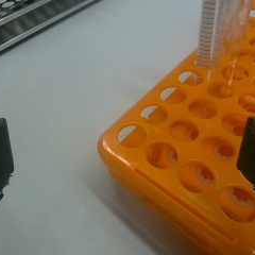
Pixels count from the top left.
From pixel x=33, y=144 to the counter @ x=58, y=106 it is five centimetres.
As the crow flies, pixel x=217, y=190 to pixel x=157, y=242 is six centimetres.
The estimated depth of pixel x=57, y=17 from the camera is thirty-five centimetres.
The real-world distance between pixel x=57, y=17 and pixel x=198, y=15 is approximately twenty-one centimetres.
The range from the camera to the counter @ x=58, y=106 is twenty-four centimetres.
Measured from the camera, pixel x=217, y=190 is twelve centimetres away.
